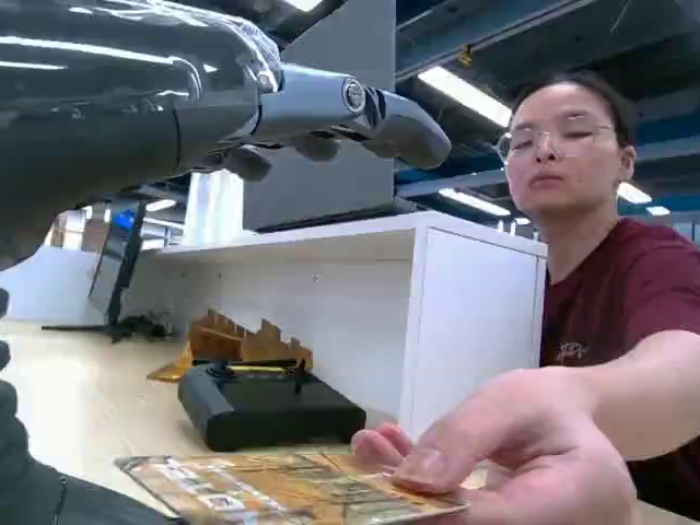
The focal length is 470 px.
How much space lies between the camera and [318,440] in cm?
47.1

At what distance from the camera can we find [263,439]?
433 mm

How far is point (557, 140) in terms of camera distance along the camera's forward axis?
1.865 ft

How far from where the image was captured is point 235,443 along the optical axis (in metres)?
0.42

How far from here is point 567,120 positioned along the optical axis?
1.857ft
